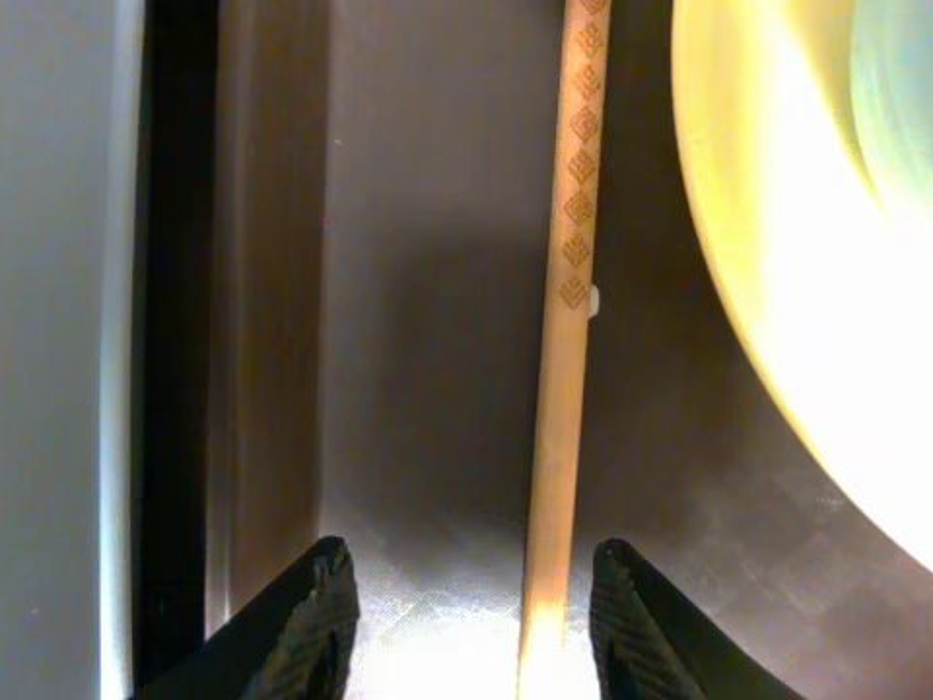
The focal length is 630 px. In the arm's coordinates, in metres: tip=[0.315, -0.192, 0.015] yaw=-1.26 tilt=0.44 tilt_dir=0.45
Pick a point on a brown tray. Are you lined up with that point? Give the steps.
Brown tray: pixel (401, 292)
Going straight down, the gripper lands at: (465, 537)
Error right in the image ≈ -0.012 m
Error up in the image ≈ 0.044 m
Image right, in the arm's axes = (cos(yaw), sin(yaw)) = (cos(-1.26), sin(-1.26)) = (0.306, -0.952)
Image up, in the arm's axes = (-sin(yaw), cos(yaw)) = (0.952, 0.306)
Move = error right × image right + error up × image up = -0.012 × (0.306, -0.952) + 0.044 × (0.952, 0.306) = (0.038, 0.025) m
New position = tip + move = (0.315, -0.192) + (0.038, 0.025) = (0.353, -0.167) m
Length of the move = √(0.038² + 0.025²) = 0.045 m
Lined up (within 0.02 m)? 0.045 ≥ 0.02, so no
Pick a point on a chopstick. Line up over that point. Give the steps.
Chopstick: pixel (572, 292)
Going straight down, the gripper lands at: (465, 537)
Error right in the image ≈ 0.017 m
Error up in the image ≈ 0.044 m
Image right, in the arm's axes = (cos(yaw), sin(yaw)) = (cos(-1.26), sin(-1.26)) = (0.306, -0.952)
Image up, in the arm's axes = (-sin(yaw), cos(yaw)) = (0.952, 0.306)
Move = error right × image right + error up × image up = 0.017 × (0.306, -0.952) + 0.044 × (0.952, 0.306) = (0.047, -0.003) m
New position = tip + move = (0.315, -0.192) + (0.047, -0.003) = (0.362, -0.195) m
Length of the move = √(0.047² + (-0.003)²) = 0.047 m
Lined up to begin with (within 0.02 m)? 0.047 ≥ 0.02, so no
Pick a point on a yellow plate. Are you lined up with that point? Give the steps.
Yellow plate: pixel (811, 310)
Going straight down, the gripper lands at: (465, 537)
Error right in the image ≈ 0.054 m
Error up in the image ≈ 0.041 m
Image right, in the arm's axes = (cos(yaw), sin(yaw)) = (cos(-1.26), sin(-1.26)) = (0.306, -0.952)
Image up, in the arm's axes = (-sin(yaw), cos(yaw)) = (0.952, 0.306)
Move = error right × image right + error up × image up = 0.054 × (0.306, -0.952) + 0.041 × (0.952, 0.306) = (0.056, -0.039) m
New position = tip + move = (0.315, -0.192) + (0.056, -0.039) = (0.371, -0.231) m
Length of the move = √(0.056² + (-0.039)²) = 0.068 m
Lined up (within 0.02 m)? 0.068 ≥ 0.02, so no
